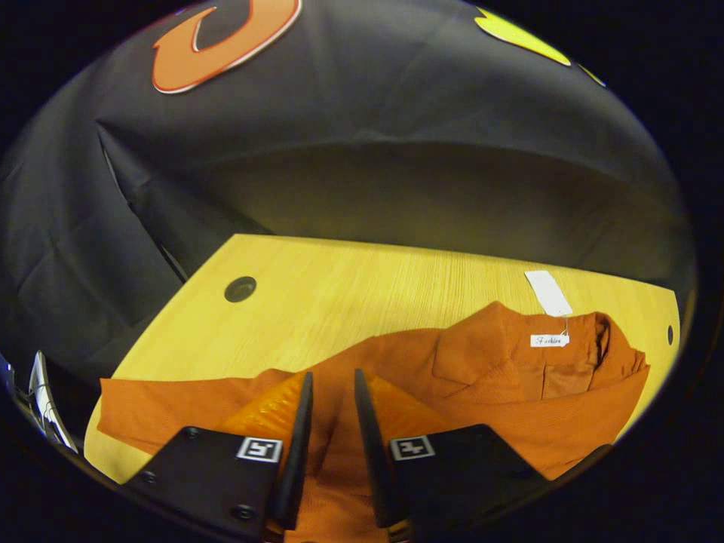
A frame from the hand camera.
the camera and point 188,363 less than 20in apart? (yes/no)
Yes

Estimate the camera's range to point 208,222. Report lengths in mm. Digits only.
430

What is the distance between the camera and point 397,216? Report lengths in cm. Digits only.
32.2

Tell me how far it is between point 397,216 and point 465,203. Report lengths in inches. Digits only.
3.8

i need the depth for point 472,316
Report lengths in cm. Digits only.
23.4

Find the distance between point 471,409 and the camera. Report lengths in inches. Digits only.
6.2

